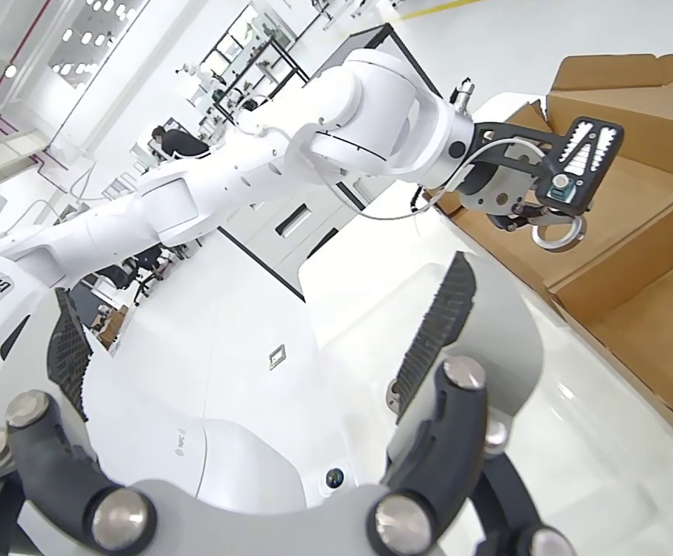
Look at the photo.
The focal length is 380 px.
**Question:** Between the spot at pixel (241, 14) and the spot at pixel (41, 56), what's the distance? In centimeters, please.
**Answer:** 298.2 centimeters

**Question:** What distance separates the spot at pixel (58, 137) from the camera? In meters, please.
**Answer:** 5.141 meters

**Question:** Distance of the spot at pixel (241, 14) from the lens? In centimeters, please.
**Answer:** 486.9 centimeters

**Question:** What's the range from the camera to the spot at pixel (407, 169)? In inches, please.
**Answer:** 14.4 inches

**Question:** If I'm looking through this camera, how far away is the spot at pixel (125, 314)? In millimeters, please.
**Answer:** 4478 millimeters

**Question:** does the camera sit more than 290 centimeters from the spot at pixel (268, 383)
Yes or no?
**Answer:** no

